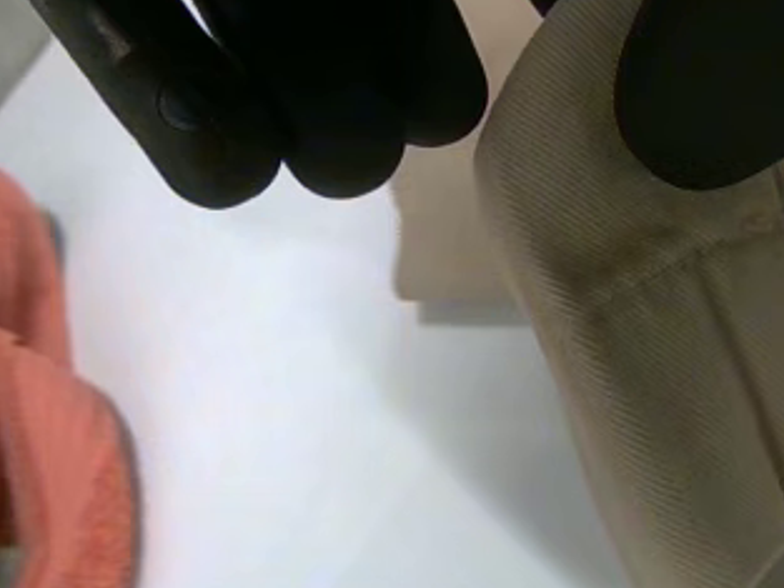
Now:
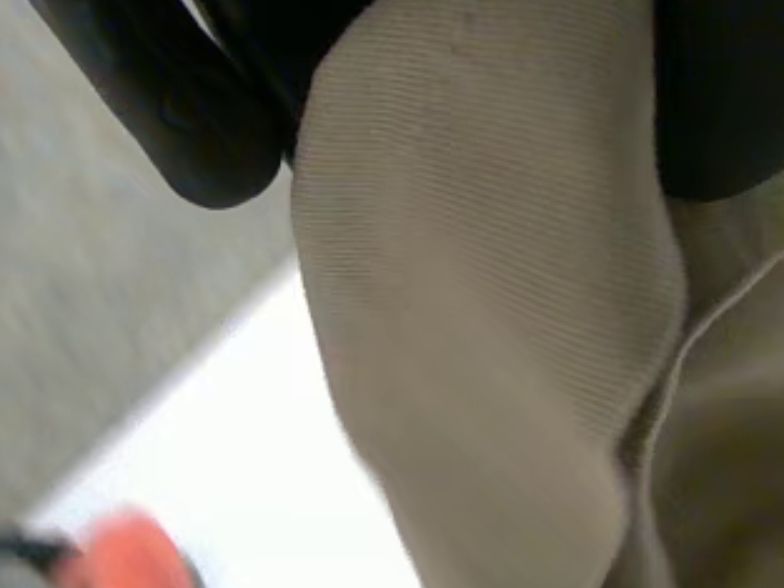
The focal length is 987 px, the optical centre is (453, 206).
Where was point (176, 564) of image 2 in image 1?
[23, 200]
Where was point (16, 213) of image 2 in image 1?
out of view
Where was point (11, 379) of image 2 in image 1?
out of view
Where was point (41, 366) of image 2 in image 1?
out of view
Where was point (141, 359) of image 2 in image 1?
out of view
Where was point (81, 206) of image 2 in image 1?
out of view
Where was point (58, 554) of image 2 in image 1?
out of view
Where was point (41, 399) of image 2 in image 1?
out of view
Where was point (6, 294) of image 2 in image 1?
out of view
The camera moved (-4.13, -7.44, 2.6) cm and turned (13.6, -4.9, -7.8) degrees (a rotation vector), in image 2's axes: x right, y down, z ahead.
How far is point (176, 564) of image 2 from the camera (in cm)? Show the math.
Match in image 1: (23, 200)
Lens distortion: small
Without the rotation = (23, 200) rotated by (-13.6, 4.9, 7.8) degrees = (102, 381)
Parallax in y = 381 - 564 = -183 px
Pixels from centre = 381 - 206 = 175 px
Depth = (focal length * move down - pixels from centre * move ahead) / parallax = (987 * (-7.44) - 175 * 2.6) / (-183) = (-7343.28 - 455) / (-183) = -7798.28 / (-183) = 42.6 cm
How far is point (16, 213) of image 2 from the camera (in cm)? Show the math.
Match in image 1: out of view, so can't triangulate
Estimated depth ~ 60.2 cm
